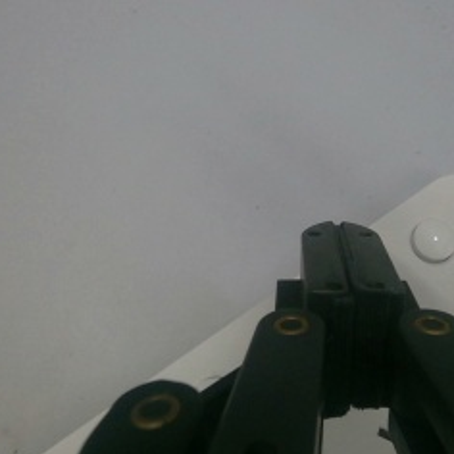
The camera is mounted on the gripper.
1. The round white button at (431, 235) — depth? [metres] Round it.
About 0.13 metres.
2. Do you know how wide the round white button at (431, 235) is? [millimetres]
It's about 14 millimetres across.
